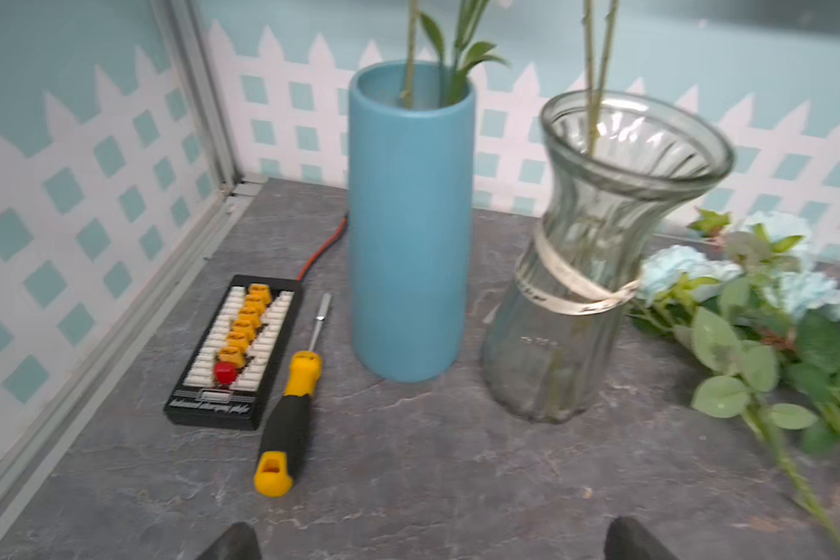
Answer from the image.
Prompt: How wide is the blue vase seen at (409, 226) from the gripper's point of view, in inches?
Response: Approximately 3.1 in

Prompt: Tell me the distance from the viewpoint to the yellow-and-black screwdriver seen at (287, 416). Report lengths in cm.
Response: Approximately 29.6 cm

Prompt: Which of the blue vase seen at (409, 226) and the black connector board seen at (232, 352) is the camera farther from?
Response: The black connector board

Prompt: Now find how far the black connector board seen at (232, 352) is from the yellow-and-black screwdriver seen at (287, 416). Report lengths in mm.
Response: Approximately 79 mm

